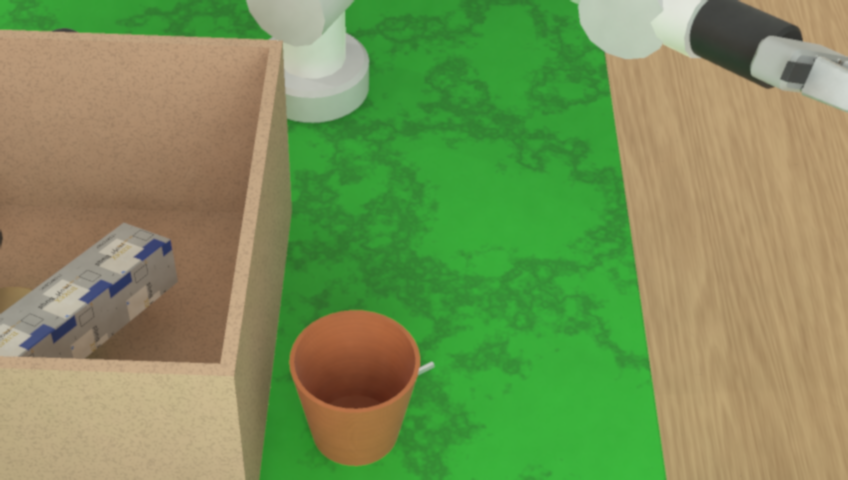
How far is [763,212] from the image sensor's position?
2.17 meters

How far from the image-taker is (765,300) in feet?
6.69

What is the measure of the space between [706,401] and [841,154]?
60.7cm

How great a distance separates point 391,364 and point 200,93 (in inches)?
9.66

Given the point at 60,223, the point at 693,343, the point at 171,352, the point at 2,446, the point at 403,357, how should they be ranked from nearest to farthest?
1. the point at 2,446
2. the point at 403,357
3. the point at 171,352
4. the point at 60,223
5. the point at 693,343

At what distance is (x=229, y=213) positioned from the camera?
1067 millimetres

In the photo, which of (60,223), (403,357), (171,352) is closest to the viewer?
(403,357)

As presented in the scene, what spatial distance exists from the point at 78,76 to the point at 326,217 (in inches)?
8.78

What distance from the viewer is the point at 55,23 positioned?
123.2 centimetres

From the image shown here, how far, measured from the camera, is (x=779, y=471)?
1825 millimetres

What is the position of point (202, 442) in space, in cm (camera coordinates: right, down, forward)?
(-13.0, 11.9, 79.2)

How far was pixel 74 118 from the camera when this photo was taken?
99.9 cm

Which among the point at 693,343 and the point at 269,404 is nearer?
the point at 269,404

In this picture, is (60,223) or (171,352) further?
(60,223)

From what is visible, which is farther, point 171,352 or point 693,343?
point 693,343

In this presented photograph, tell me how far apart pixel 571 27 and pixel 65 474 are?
2.154 feet

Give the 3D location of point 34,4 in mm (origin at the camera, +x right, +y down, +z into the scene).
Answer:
(-362, -219, 1251)

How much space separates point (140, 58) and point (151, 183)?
124 mm

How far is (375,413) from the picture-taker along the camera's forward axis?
0.85 meters

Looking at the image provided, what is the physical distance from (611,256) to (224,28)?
43.0 cm

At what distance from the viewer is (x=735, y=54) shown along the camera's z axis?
1.00 metres

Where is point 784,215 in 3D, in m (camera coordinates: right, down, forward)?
(0.580, -0.039, 2.167)

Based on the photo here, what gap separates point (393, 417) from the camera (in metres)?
0.87
